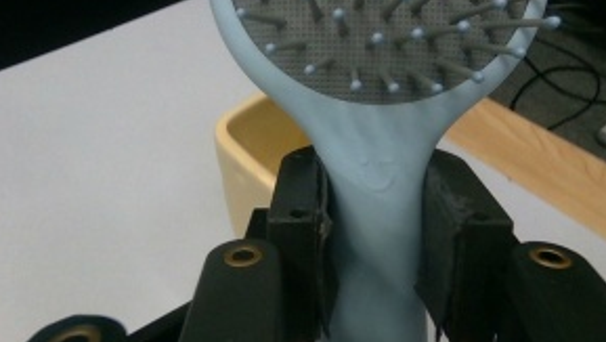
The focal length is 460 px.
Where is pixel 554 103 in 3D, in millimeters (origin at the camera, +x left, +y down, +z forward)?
(-772, -205, 1353)

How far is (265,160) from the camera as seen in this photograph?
26.4 centimetres

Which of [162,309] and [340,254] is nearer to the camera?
[340,254]

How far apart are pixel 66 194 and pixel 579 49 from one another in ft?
5.643

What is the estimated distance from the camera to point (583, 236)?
0.300m

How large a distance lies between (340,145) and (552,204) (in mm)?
324

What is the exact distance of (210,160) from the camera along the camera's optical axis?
0.357 metres

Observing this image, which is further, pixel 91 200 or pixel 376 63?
pixel 91 200

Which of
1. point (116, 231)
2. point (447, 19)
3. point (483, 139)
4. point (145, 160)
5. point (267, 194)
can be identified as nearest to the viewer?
point (447, 19)

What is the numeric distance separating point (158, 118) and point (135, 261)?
0.139 m

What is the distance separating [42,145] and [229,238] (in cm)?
18.1

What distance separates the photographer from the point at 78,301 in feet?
0.919

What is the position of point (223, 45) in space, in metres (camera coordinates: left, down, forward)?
(0.080, -0.127, 0.463)

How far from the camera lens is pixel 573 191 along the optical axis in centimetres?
35.2

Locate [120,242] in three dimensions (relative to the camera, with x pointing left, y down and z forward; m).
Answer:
(0.120, 0.047, 0.307)

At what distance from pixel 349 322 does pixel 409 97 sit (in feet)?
0.146

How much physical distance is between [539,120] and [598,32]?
603 millimetres

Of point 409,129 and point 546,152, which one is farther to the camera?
point 546,152

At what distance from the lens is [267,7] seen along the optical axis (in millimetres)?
78

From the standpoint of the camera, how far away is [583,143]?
123.9 cm

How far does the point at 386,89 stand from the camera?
7.9 cm

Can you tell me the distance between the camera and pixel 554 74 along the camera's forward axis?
1.451 meters

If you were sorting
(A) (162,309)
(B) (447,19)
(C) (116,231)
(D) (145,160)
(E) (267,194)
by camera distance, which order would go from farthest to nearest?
(D) (145,160), (C) (116,231), (A) (162,309), (E) (267,194), (B) (447,19)
